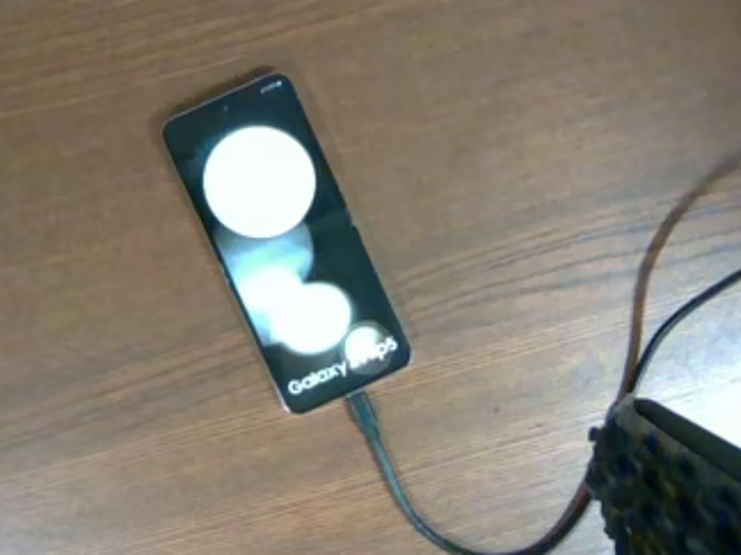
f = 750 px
**How wide is the phone where the fingers would close on it?
A: 32.3 centimetres
B: 15.0 centimetres
C: 7.0 centimetres
D: 3.3 centimetres**
C

